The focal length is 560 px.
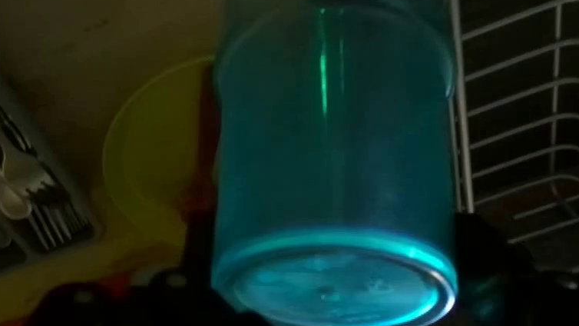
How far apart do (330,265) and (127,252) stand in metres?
0.380

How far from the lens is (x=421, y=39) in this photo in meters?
0.167

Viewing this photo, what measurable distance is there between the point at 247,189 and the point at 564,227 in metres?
0.372

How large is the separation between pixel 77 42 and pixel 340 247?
0.287 m

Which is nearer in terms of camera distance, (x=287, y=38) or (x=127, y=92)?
(x=287, y=38)

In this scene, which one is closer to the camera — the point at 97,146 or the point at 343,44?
the point at 343,44

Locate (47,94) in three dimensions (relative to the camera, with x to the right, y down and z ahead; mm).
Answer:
(-166, -47, 373)

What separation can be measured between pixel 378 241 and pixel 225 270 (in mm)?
38

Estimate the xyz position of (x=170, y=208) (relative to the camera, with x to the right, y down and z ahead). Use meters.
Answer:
(-0.098, 0.038, 0.454)

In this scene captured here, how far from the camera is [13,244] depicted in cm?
41.5

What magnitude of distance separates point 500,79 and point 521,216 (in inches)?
4.93

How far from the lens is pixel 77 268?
1.583 ft

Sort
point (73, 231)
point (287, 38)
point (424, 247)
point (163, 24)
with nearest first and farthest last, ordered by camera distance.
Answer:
point (424, 247), point (287, 38), point (163, 24), point (73, 231)

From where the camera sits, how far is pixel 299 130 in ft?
0.480

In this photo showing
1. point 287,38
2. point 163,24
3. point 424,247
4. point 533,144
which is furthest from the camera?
point 533,144

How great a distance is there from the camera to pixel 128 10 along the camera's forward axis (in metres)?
0.351

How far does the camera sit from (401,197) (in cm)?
14.0

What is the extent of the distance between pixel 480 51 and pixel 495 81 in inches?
1.09

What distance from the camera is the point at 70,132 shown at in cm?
39.5

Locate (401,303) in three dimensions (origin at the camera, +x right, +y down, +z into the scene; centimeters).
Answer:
(3.0, 3.7, 15.3)

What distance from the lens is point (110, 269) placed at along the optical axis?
49.0 centimetres

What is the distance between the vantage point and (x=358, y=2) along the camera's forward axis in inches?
6.40
